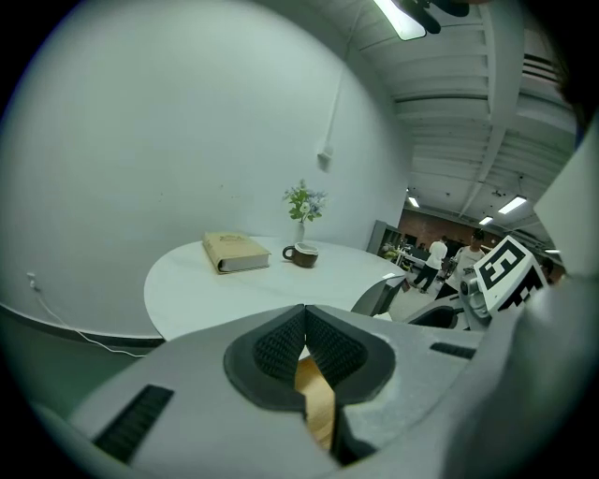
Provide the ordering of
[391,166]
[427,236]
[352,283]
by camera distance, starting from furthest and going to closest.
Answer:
[427,236], [391,166], [352,283]

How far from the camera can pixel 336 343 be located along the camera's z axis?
6.6 cm

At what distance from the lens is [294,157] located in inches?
27.98

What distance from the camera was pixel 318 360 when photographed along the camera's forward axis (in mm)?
79

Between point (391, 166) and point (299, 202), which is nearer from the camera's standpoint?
point (299, 202)

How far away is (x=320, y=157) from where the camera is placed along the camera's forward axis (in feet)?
2.65

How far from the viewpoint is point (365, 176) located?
3.758 feet

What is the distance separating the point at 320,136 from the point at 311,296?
2.908ft

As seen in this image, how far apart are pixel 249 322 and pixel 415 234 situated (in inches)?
254.99

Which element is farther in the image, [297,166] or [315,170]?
[315,170]

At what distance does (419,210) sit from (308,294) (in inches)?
247.95

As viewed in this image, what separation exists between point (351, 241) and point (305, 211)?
886 millimetres

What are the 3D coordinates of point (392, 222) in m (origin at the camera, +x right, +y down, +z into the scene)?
(1.323, -0.232, 1.855)

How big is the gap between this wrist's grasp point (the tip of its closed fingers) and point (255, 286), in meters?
0.25

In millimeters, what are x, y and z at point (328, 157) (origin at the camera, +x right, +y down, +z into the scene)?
(161, -500, 800)

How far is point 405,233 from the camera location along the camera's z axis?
16.297 ft

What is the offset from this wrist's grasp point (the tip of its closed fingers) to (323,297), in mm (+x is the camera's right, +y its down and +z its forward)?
(48, 102, 243)

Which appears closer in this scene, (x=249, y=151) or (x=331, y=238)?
(x=249, y=151)

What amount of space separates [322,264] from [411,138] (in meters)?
2.63

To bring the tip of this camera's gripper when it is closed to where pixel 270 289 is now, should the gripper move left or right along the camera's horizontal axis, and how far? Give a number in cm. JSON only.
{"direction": "left", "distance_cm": 8.6}

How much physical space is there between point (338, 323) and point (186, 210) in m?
0.68

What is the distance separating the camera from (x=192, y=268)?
0.31m

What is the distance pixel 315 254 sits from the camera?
50.4cm

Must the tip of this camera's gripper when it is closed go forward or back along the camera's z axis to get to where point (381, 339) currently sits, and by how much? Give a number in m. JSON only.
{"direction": "back", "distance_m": 0.058}

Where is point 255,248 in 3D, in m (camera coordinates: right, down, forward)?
(-0.150, 0.033, 0.436)

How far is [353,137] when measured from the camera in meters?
0.92

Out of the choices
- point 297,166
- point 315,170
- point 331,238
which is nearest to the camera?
point 297,166
